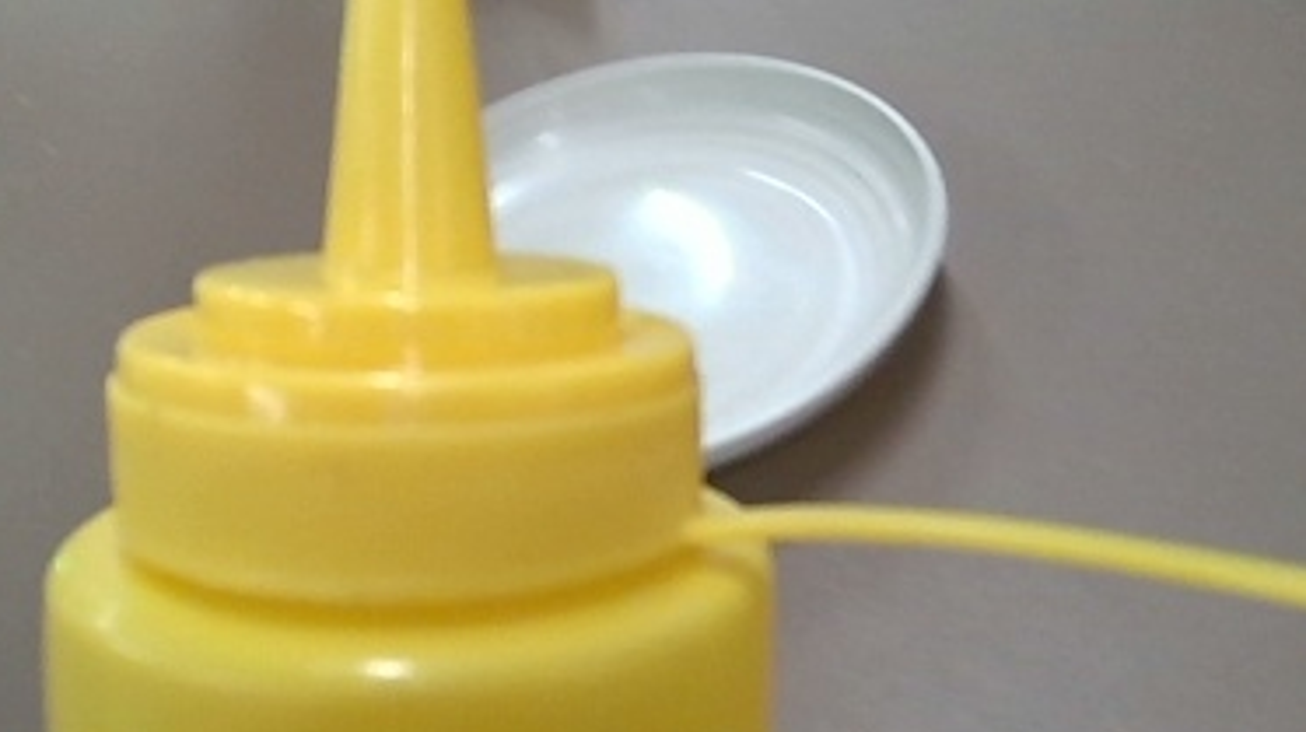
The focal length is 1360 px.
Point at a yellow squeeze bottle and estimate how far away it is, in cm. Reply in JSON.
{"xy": [407, 677], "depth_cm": 8.2}
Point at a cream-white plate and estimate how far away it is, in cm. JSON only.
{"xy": [758, 197], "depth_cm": 45.0}
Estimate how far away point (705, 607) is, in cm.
9.2
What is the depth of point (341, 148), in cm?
9.1
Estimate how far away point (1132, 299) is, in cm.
38.4
